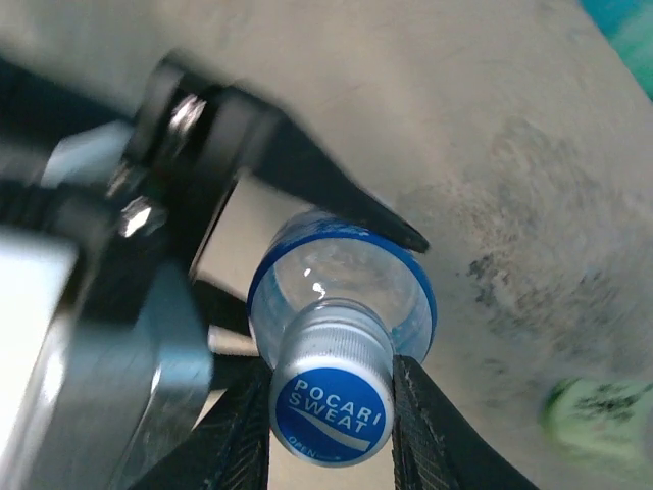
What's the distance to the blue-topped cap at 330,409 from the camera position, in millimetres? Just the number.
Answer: 87
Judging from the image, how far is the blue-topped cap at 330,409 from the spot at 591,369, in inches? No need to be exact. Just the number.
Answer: 15
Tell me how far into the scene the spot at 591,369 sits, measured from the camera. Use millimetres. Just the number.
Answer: 368
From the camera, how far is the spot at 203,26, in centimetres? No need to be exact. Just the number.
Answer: 39
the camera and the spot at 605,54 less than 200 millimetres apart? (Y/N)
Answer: N
